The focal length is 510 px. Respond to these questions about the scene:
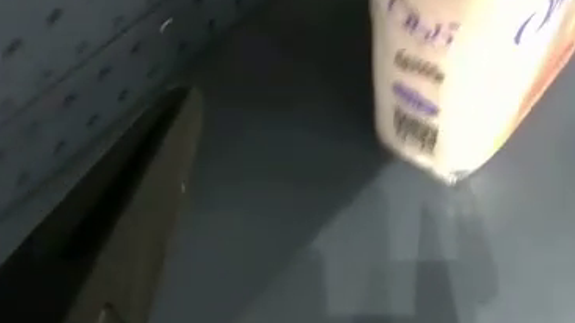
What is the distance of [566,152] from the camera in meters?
0.267

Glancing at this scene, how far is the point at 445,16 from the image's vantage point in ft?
0.523

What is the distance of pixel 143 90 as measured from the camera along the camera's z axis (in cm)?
35.6

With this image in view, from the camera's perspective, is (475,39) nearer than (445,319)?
Yes

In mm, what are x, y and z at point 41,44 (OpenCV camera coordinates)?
(-132, -64, 299)

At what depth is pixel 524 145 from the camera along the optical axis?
0.905 feet

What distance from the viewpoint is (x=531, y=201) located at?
0.858 feet

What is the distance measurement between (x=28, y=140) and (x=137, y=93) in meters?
0.067

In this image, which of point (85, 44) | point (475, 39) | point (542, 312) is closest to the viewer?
point (475, 39)

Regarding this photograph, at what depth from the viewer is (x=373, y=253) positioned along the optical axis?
10.88 inches

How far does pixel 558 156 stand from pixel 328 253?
138mm

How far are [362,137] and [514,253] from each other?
109 mm

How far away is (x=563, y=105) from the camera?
0.278 meters

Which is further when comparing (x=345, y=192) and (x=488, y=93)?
(x=345, y=192)

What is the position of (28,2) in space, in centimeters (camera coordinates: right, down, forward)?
(-13.2, -8.3, 28.3)

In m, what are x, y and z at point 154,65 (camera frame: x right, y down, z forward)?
(-0.086, -0.064, 0.351)

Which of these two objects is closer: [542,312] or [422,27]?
[422,27]

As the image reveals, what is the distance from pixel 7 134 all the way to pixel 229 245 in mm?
141

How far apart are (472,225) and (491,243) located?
0.014 meters

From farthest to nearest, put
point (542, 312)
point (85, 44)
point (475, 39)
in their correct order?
point (85, 44)
point (542, 312)
point (475, 39)

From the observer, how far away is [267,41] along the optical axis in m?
0.360

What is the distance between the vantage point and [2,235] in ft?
1.140
